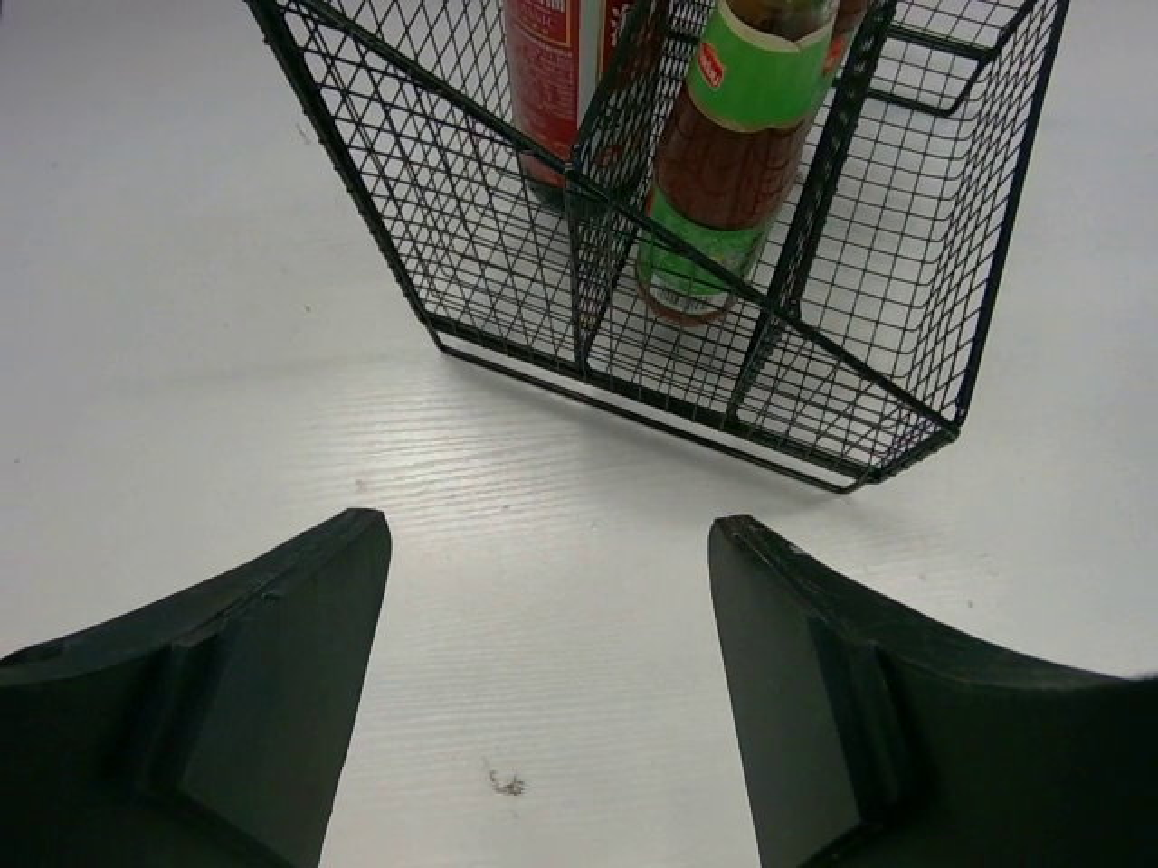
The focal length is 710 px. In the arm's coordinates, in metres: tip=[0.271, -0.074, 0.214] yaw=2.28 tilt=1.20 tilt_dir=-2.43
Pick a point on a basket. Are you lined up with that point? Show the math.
Basket: at (845, 275)
Going straight down, the gripper lands at: (561, 609)
Error right in the image ≈ 0.152 m
Error up in the image ≈ 0.178 m
Image right, in the arm's axes = (cos(yaw), sin(yaw)) = (cos(2.28), sin(2.28)) = (-0.651, 0.759)
Image up, in the arm's axes = (-sin(yaw), cos(yaw)) = (-0.759, -0.651)
Move = error right × image right + error up × image up = 0.152 × (-0.651, 0.759) + 0.178 × (-0.759, -0.651) = (-0.234, -0.001) m
New position = tip + move = (0.271, -0.074) + (-0.234, -0.001) = (0.037, -0.075) m
Length of the move = √((-0.234)² + (-0.001)²) = 0.234 m
Lined up (within 0.02 m)? 0.234 ≥ 0.02, so no
